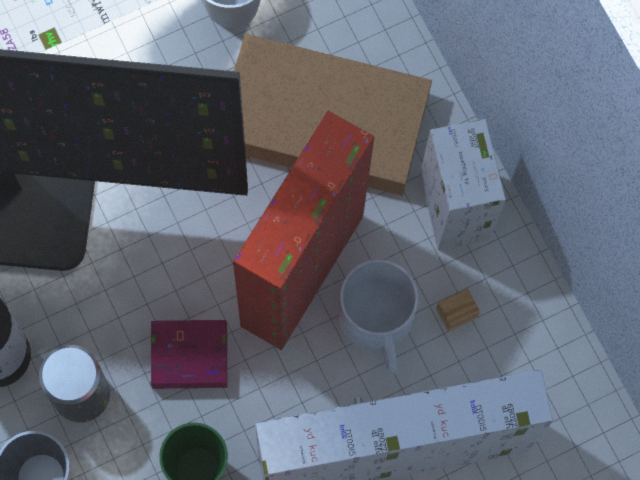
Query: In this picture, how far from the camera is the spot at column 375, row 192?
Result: 2.12 m
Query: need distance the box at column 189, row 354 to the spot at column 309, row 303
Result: 0.15 m
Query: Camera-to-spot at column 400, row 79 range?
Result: 2.11 m
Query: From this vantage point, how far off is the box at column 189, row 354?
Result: 2.04 m
